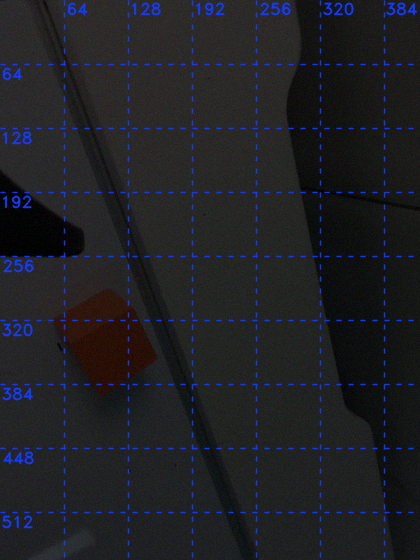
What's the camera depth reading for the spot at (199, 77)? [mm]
428 mm
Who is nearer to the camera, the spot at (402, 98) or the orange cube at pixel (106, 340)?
the orange cube at pixel (106, 340)
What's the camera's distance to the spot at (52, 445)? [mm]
434 mm
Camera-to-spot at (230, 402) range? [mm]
530 mm
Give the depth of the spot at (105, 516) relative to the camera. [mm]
479 mm
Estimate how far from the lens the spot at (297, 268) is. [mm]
534 mm
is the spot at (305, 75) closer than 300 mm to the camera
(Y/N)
N
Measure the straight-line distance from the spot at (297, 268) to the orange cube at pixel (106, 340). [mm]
234 mm
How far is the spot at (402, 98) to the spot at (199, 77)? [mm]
165 mm
